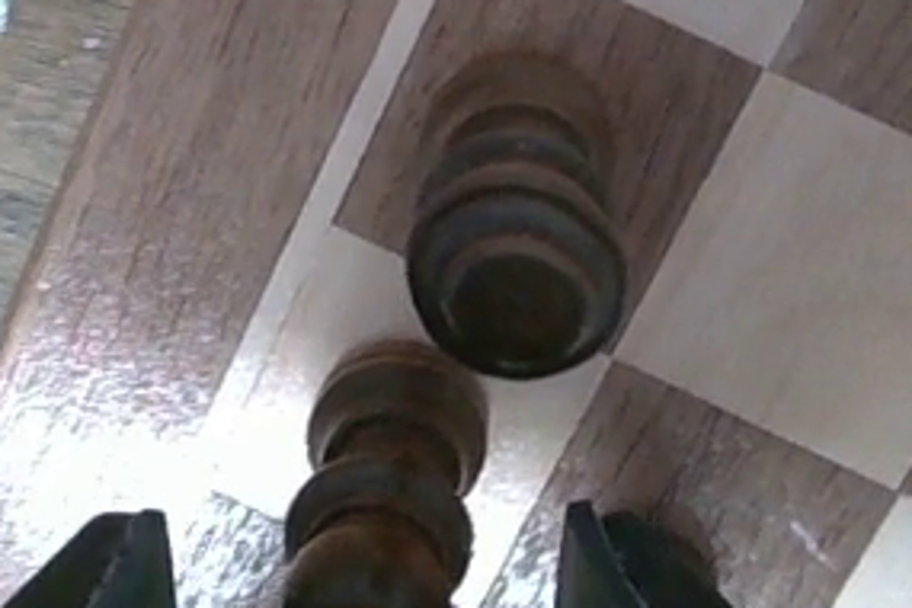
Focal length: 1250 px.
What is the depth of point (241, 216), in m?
0.12
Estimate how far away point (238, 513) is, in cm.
12.7
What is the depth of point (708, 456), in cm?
12.0
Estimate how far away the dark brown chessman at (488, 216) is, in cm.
7.2
